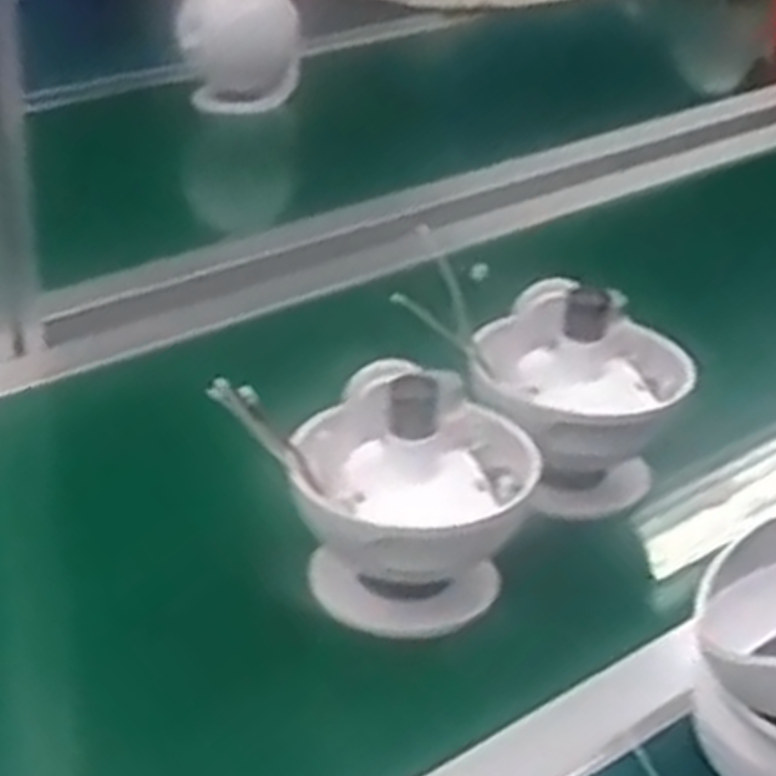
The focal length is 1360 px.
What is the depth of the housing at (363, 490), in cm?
66.2
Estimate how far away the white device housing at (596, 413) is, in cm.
75.3
